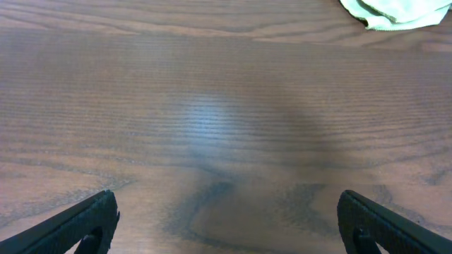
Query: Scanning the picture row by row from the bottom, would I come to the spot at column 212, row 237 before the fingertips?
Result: Yes.
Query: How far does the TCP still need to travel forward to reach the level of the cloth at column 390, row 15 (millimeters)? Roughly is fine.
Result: 275 mm forward.
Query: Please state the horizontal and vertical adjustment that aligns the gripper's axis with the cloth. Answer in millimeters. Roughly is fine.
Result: Needs 225 mm to the right and 81 mm up to point at the cloth.
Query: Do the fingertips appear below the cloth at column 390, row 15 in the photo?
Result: Yes.
